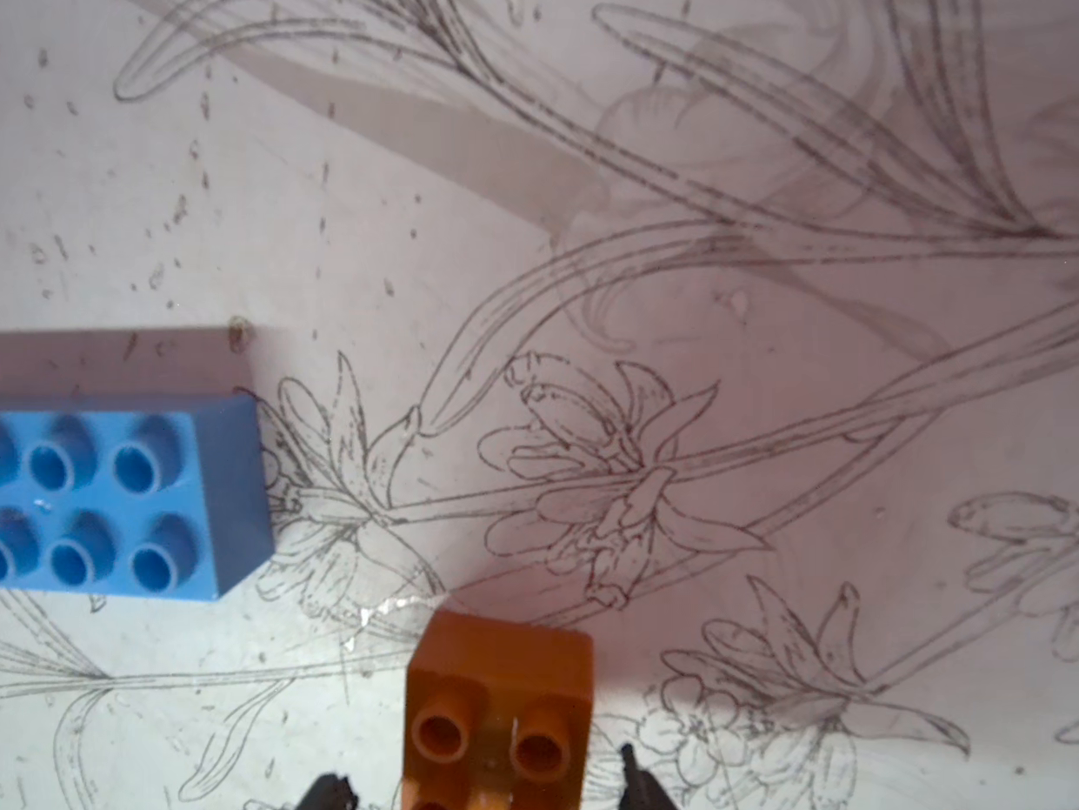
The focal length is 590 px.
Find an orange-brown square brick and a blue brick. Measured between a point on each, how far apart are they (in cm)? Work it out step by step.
Orange-brown square brick: at (497, 742), depth ≈ 9.8 cm
Blue brick: at (69, 498), depth ≈ 10.2 cm
Difference across the image ≈ 8.3 cm
Depth difference = 10.2 - 9.8 = 0.4 cm
Straight-line distance = √(difference across the image² + depth difference²) = √(8.3² + 0.4²) = 8.3 cm
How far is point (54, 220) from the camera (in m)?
0.111
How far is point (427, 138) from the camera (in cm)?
9.6
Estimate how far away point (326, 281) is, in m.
0.105
